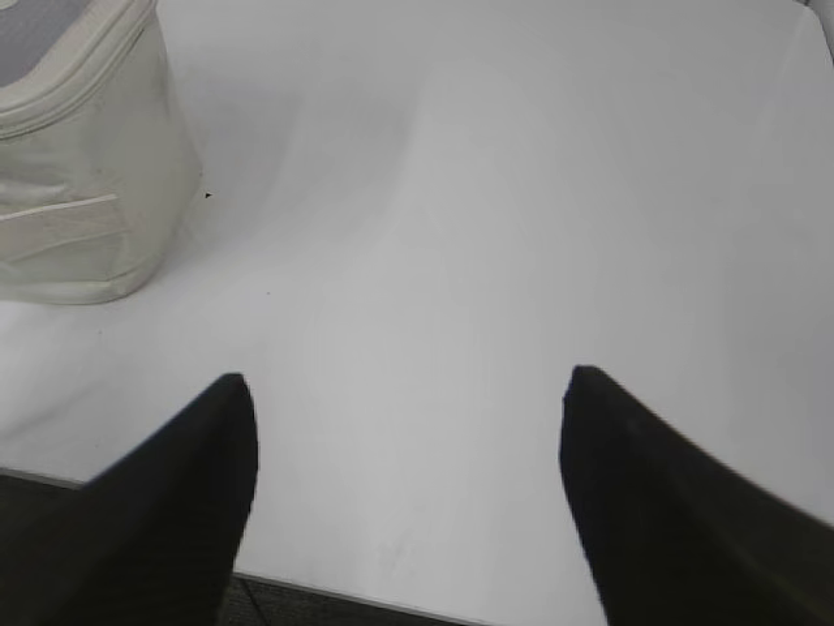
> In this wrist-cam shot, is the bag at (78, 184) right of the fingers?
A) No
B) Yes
A
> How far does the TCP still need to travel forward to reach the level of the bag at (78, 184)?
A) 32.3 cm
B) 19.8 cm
B
